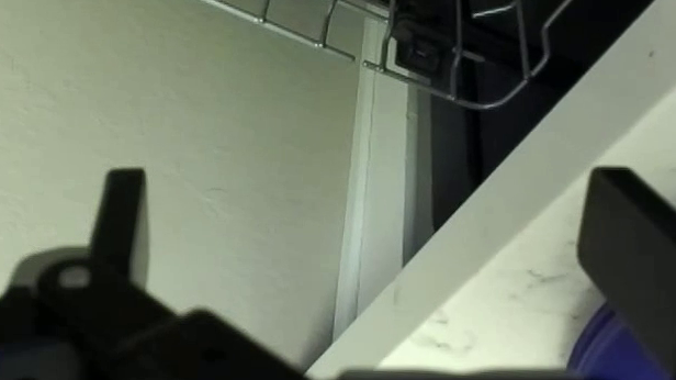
In camera coordinates, pixel <595, 362> has a depth of twenty-eight centimetres.
In camera coordinates, pixel <527, 200> has a depth of twenty-nine centimetres.
In camera coordinates, pixel <671, 159> has a depth of twenty-five centimetres.
In camera coordinates, pixel <515, 28> has a depth of fifty-four centimetres.
In camera coordinates, pixel <142, 147> has a depth of fifty-four centimetres.
In camera coordinates, pixel <71, 227> has a depth of forty-nine centimetres.
Relative to the camera, pixel <663, 137> sits at a depth of twenty-five centimetres.
As the crow flies, pixel <527, 200> to pixel <671, 159> is five centimetres.
